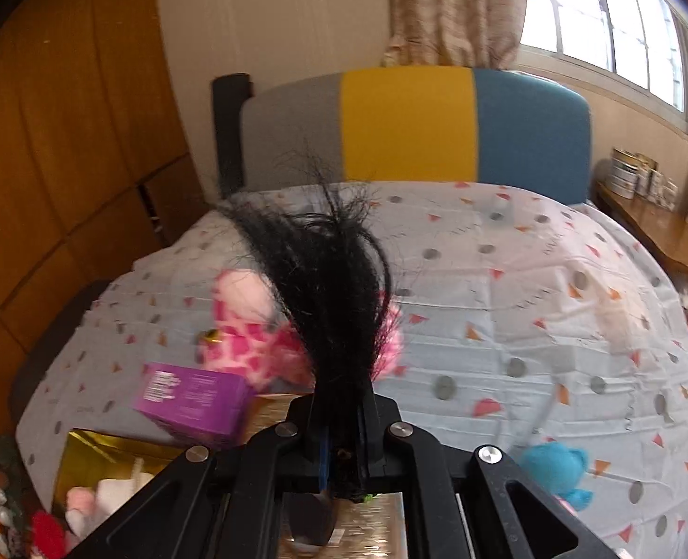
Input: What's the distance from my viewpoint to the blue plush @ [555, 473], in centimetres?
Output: Approx. 15.5 cm.
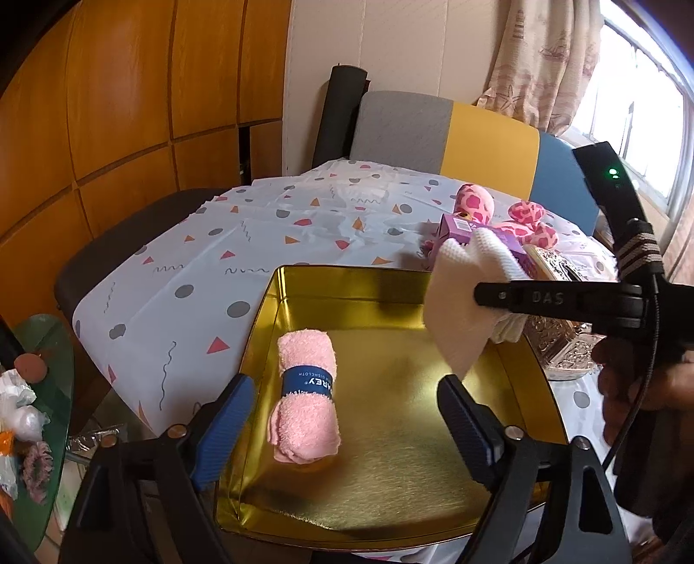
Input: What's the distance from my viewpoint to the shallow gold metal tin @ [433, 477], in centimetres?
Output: Approx. 18.0 cm.
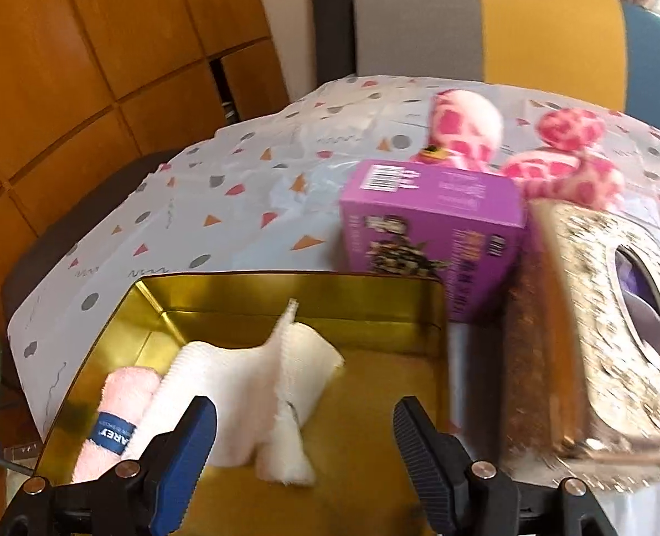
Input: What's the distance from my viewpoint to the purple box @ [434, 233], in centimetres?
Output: Approx. 20.5 cm.
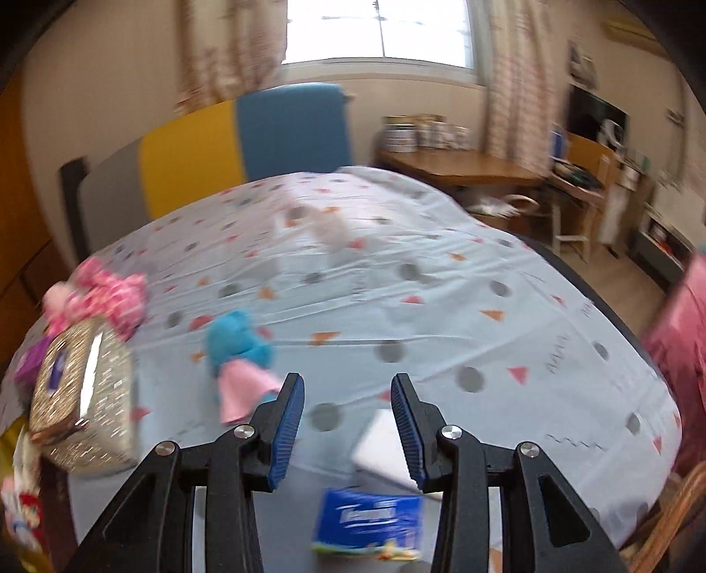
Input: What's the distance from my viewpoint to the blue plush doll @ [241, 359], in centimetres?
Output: Approx. 24.3 cm.
